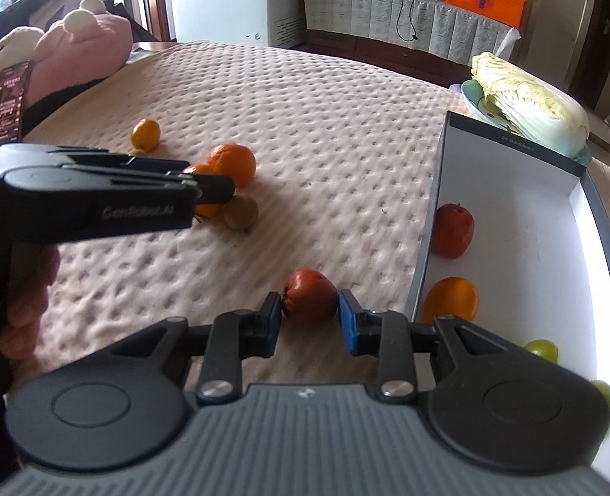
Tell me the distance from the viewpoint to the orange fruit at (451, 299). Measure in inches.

Around 5.8in.

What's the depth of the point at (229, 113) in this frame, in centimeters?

That's 31.8cm.

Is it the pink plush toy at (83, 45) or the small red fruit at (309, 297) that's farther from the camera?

The pink plush toy lies farther out.

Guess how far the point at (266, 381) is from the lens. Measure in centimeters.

15.3cm, roughly.

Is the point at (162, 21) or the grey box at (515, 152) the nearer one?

I'd say the grey box at (515, 152).

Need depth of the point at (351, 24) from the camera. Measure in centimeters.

Close to 139.3cm.

